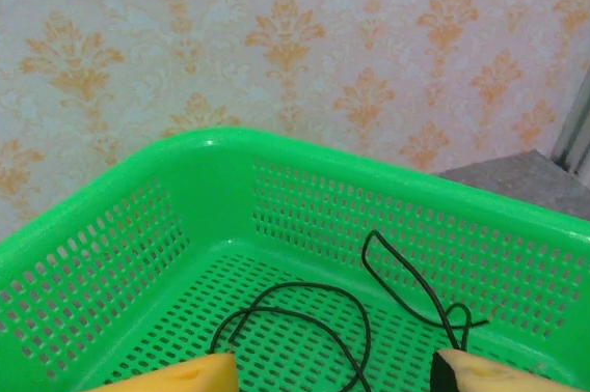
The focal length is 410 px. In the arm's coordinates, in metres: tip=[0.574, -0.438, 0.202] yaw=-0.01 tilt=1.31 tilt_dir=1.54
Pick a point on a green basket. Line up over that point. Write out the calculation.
Green basket: at (117, 285)
Spot straight below the gripper: below the picture
Error right in the picture ≈ -0.140 m
Error up in the picture ≈ 0.136 m
Picture right, in the arm's axes = (cos(yaw), sin(yaw)) = (cos(-0.01), sin(-0.01)) = (1.000, -0.010)
Picture up, in the arm's axes = (-sin(yaw), cos(yaw)) = (0.010, 1.000)
Move = error right × picture right + error up × picture up = -0.140 × (1.000, -0.010) + 0.136 × (0.010, 1.000) = (-0.139, 0.137) m
Target = tip + move = (0.574, -0.438) + (-0.139, 0.137) = (0.435, -0.301) m
Distance to move = √((-0.139)² + 0.137²) = 0.195 m
Lined up already (within 0.02 m)? 0.195 ≥ 0.02, so no
